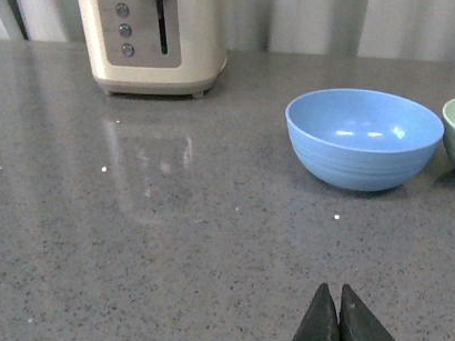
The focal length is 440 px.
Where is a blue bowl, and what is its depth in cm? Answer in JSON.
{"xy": [364, 139], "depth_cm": 43.5}
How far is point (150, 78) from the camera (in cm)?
51.4
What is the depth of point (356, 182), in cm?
35.0
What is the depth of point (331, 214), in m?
0.355
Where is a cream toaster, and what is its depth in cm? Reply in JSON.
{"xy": [150, 12], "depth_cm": 47.4}
